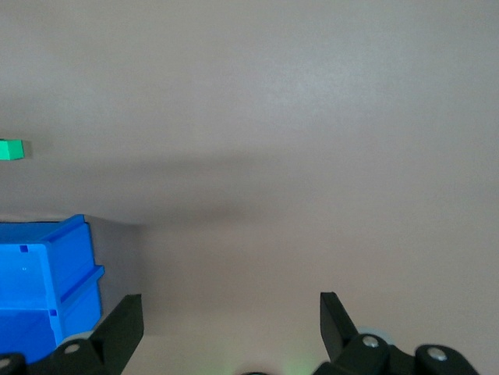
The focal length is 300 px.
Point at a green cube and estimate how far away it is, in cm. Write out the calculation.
Location: (12, 149)
Endpoints: (12, 140), (12, 159)
Apparent size = 159 − 140 = 19 px
Physical size ≈ 3.7 cm
Distance = focal length × physical size ÷ apparent size = 300 × 3.7 ÷ 19 = 58.4 cm
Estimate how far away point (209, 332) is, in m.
0.669
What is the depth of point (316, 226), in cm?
59.7
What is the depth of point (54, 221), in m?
0.628
